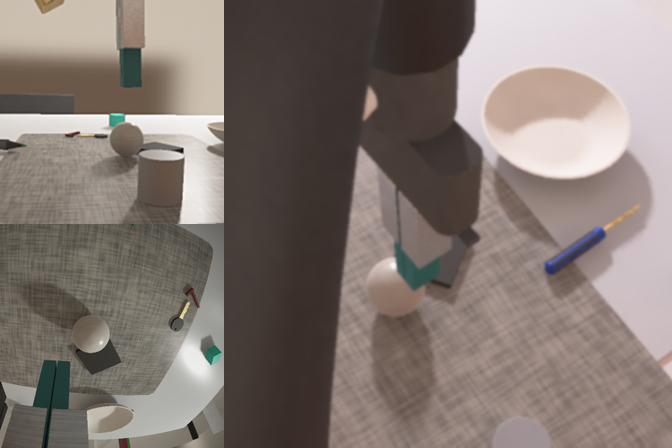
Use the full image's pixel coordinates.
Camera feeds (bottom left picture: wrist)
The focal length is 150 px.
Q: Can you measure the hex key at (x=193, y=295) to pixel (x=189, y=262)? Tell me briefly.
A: I get 53 mm.
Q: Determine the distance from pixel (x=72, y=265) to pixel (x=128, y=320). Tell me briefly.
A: About 114 mm apart.
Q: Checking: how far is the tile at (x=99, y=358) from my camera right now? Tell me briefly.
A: Approximately 252 mm.
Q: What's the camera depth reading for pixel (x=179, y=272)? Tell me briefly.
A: The camera is 209 mm from pixel (x=179, y=272).
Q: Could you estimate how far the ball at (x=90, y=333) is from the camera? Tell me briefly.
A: 179 mm.
